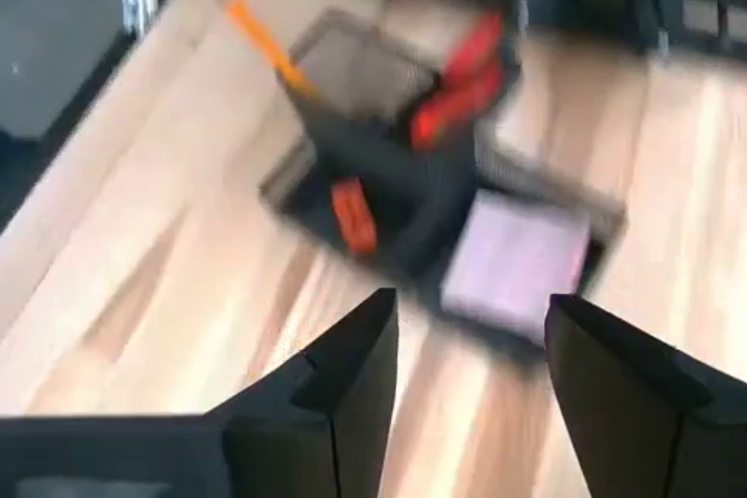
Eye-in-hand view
**Compute the distance along the gripper's forward axis from the finger tips to the orange-black marker seen at column 351, row 212.**
0.221 meters.

**How should I move, left or right, to get my gripper in line with the orange-black marker seen at column 351, row 212?**
Left.

